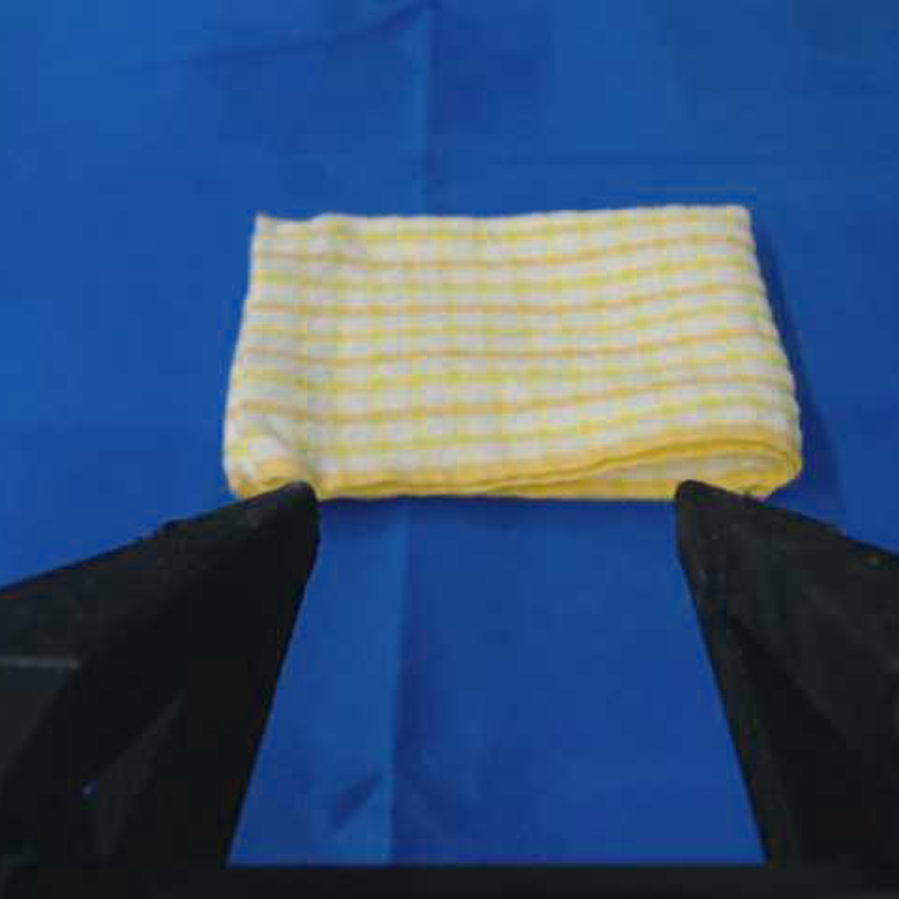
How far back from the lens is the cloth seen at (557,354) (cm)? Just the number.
42.0
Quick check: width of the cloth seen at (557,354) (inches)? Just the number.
7.3
